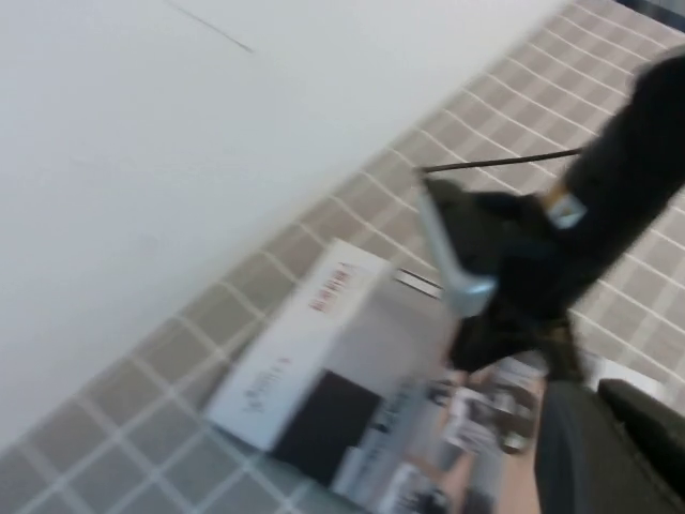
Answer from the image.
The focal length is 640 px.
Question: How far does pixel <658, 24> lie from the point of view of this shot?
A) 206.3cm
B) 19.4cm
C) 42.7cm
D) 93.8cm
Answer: D) 93.8cm

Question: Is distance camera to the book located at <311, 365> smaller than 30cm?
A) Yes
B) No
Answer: B) No

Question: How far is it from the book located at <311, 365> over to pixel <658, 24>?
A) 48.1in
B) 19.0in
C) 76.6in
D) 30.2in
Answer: D) 30.2in

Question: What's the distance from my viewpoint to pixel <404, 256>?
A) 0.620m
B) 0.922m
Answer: A) 0.620m

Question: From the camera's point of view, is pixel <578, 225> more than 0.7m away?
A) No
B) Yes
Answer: A) No

